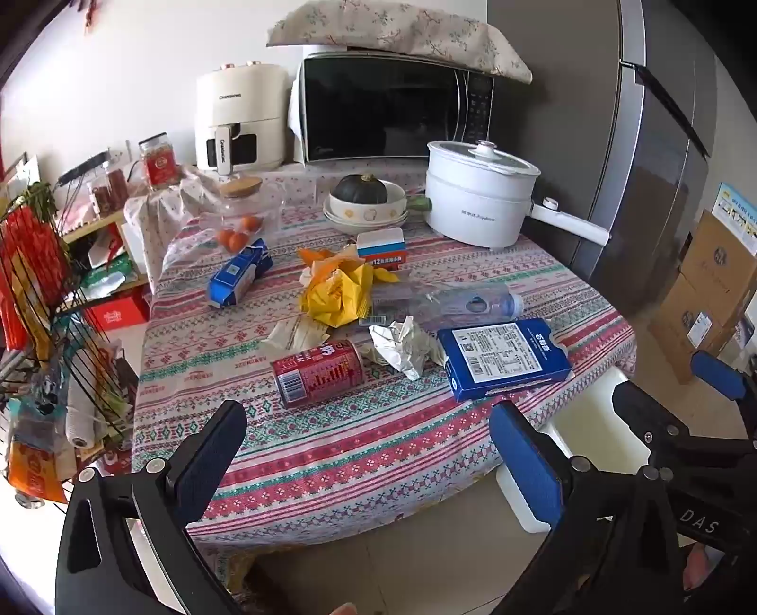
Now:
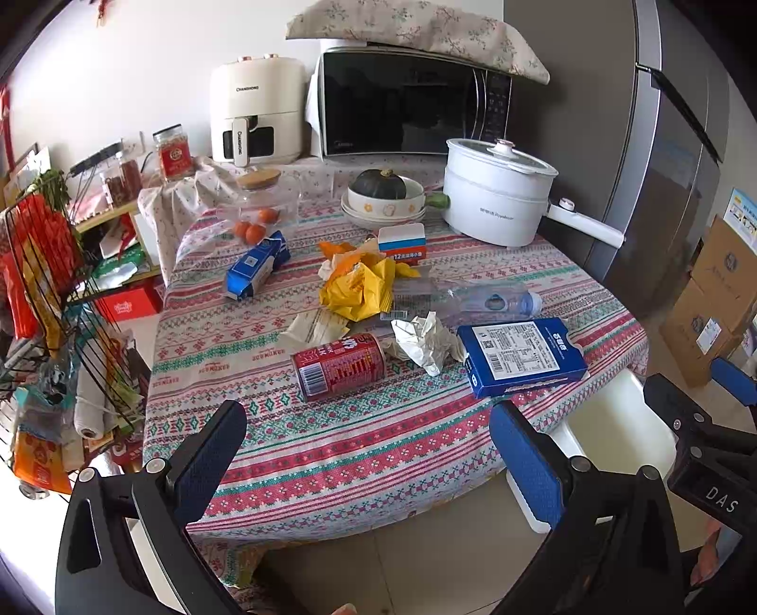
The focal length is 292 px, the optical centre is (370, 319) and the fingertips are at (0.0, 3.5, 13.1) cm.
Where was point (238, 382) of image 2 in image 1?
[221, 389]
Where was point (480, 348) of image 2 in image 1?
[460, 351]
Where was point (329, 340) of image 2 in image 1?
[308, 347]
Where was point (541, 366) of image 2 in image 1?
[523, 368]
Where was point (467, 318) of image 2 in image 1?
[448, 321]
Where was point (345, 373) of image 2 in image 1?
[323, 379]
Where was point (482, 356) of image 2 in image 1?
[462, 359]
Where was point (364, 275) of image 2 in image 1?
[342, 281]
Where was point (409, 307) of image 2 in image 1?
[388, 312]
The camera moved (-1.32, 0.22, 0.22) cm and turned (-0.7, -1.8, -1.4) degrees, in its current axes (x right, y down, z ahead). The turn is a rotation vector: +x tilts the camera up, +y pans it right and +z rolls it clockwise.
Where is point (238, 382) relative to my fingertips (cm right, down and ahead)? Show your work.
Match in image 1: (221, 389)
Lens distortion: too large to triangulate
Estimated depth ≈ 29.6 cm
Right of the camera ≈ -14.8 cm
Down from the camera ≈ 7.0 cm
From the fingertips = (right, down, depth) − fingertips = (-14.8, 7.0, 29.6) − (0.0, 3.5, 13.1) = (-14.8, 3.5, 16.5) cm
Between the fingers? no
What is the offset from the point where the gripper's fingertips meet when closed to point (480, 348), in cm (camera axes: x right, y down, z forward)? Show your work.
Match in image 1: (460, 351)
Lens distortion: too large to triangulate
Estimated depth ≈ 30.6 cm
Right of the camera ≈ 12.2 cm
Down from the camera ≈ 3.2 cm
From the fingertips = (right, down, depth) − fingertips = (12.2, 3.2, 30.6) − (0.0, 3.5, 13.1) = (12.2, -0.3, 17.5) cm
Between the fingers? no
